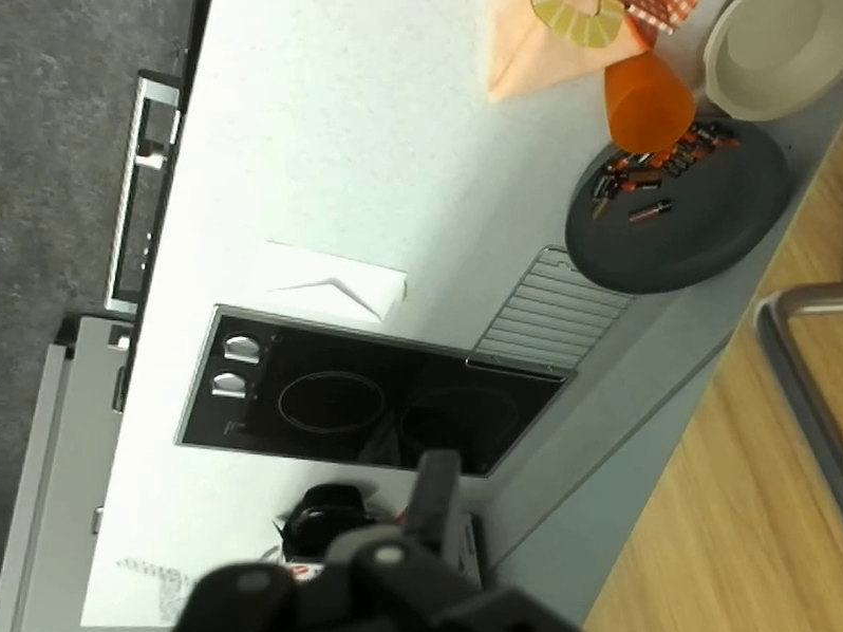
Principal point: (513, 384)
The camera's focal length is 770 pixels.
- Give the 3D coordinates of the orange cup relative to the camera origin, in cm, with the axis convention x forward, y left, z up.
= (70.2, -12.3, 25.8)
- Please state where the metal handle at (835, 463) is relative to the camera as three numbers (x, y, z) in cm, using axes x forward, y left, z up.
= (16.1, -6.7, -1.7)
